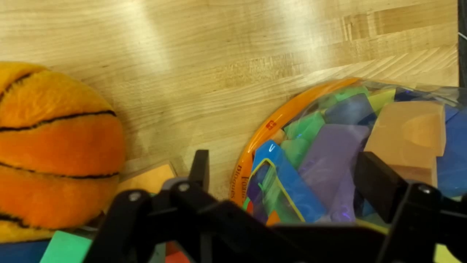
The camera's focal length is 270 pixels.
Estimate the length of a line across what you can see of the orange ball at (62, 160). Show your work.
Physical span ~ 11.3 cm
Opposite edges: (62, 73), (62, 228)
Span in the image = 228 - 73 = 155 px
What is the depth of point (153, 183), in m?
0.27
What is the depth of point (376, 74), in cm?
32.0
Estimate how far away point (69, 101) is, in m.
0.19
